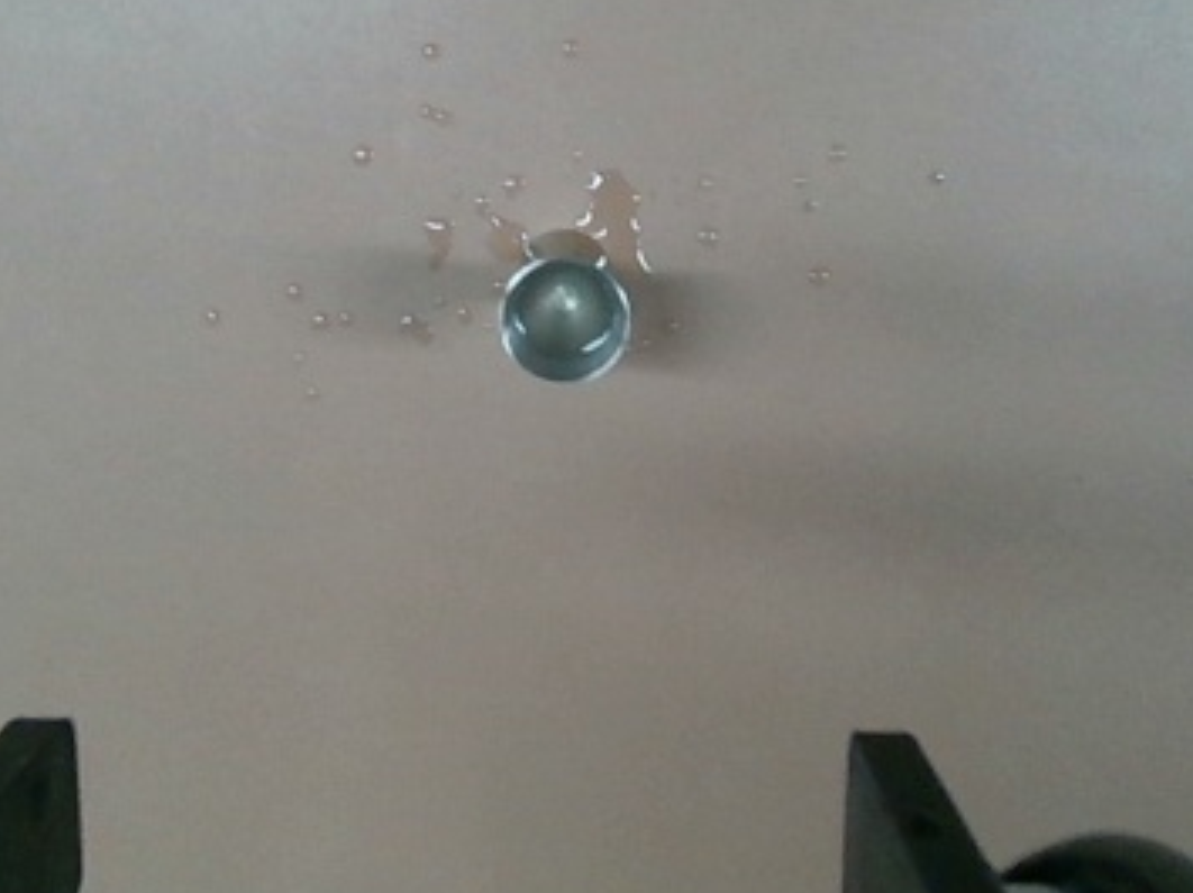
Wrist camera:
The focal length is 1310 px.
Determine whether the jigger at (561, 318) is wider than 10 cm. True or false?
false
